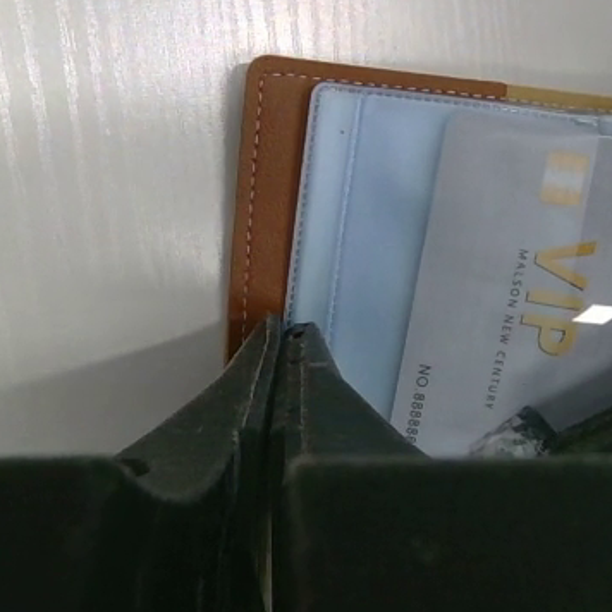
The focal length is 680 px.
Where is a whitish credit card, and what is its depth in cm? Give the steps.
Position in the image: (557, 227)
Opposite edges: (522, 406), (576, 130)
Span in pixels = √((576 − 522)² + (406 − 130)²) = 281 px
Actual span ≈ 6.1 cm
Distance from the camera = focal length × actual span ÷ span in pixels = 680 × 6.1 ÷ 281 = 14.8 cm
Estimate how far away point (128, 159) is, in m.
0.137
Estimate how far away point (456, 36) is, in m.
0.165
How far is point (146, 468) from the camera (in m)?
0.072
